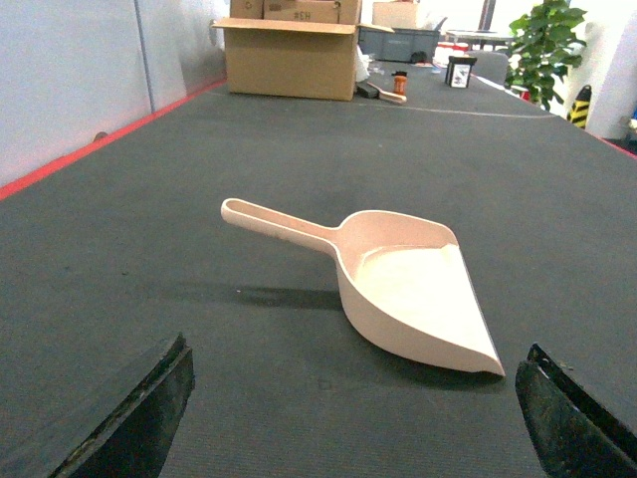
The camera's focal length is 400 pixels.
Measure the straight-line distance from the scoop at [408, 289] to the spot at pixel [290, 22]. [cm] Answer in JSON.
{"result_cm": 120.9}

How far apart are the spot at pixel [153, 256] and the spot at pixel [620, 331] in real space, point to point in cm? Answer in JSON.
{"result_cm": 55.1}

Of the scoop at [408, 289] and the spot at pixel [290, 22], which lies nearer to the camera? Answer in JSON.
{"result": "scoop at [408, 289]"}

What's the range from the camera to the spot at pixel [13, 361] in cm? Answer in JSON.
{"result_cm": 35.0}

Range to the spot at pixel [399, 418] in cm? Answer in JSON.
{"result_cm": 32.1}

